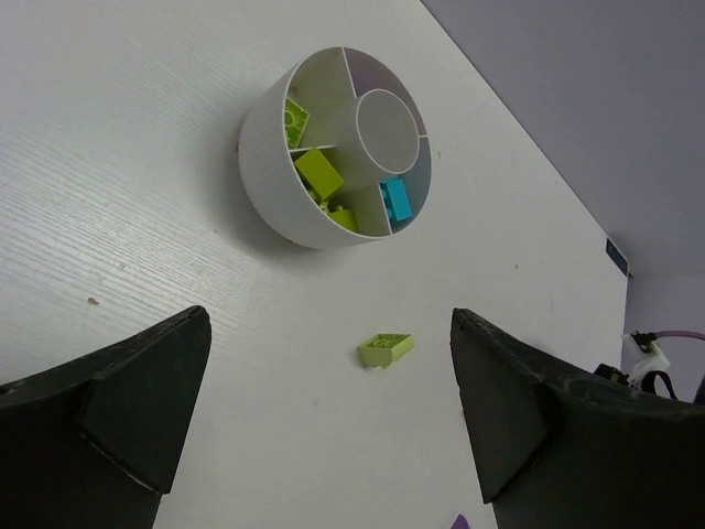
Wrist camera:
Compute the depth of the cyan lego at column 397, row 201 in camera coordinates. [centimetres] Answer in a sentence.
Answer:
It's about 35.0 cm away.
Quick check: how far is point column 21, row 400 from the cyan lego at column 397, row 201? [centimetres] Tell me briefly.
Answer:
Approximately 30.6 cm.
Work out whether point column 21, row 400 or point column 285, row 360 is the more distant one. Answer in a sentence.
Answer:
Point column 285, row 360 is farther.
Depth estimate for point column 326, row 409, please. [centimetres] Answer in a sentence.
Answer:
Its depth is about 39.4 cm.
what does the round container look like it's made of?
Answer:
white plastic
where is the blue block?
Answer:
it's inside one of the compartments of the round white container.
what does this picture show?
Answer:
a gripper's two dark fingers over a white table with a loose green block and a round divided container holding green and blue blocks.
